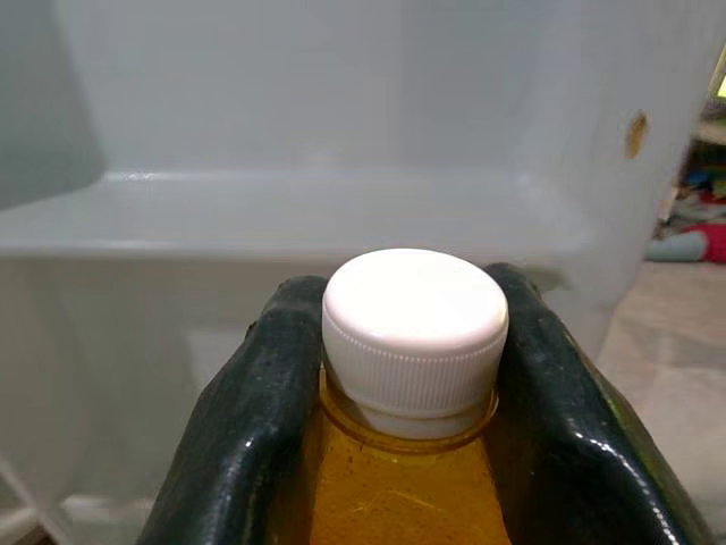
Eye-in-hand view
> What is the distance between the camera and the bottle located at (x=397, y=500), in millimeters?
70
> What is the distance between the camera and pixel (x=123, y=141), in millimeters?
238
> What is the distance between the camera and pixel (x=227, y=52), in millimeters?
210
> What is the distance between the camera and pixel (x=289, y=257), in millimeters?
194
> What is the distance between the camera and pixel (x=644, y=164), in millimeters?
157
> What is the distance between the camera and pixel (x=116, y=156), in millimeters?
242
